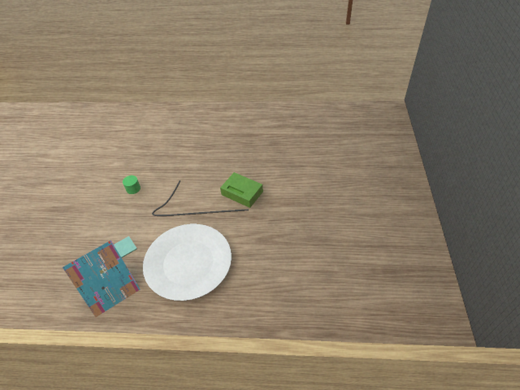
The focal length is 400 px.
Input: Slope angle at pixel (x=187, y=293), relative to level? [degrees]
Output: 14 deg
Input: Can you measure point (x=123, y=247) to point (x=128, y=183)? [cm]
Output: 19 cm
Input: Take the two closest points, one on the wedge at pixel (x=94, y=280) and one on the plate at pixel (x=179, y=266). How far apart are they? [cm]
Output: 2 cm
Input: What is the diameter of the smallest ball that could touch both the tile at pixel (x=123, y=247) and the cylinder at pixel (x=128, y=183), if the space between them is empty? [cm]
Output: 15 cm
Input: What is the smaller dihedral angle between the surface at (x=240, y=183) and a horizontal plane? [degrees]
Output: 0 deg
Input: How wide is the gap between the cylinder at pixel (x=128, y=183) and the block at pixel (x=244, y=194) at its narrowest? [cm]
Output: 23 cm
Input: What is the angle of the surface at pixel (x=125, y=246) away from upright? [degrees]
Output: 90 deg
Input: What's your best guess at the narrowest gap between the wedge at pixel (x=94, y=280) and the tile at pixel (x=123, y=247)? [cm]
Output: 3 cm
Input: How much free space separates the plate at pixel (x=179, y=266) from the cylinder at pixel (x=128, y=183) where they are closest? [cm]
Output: 18 cm
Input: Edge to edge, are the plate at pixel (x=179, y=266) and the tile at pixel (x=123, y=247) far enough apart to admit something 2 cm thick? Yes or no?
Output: yes
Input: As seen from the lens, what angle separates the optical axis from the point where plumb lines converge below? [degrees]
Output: 41 deg
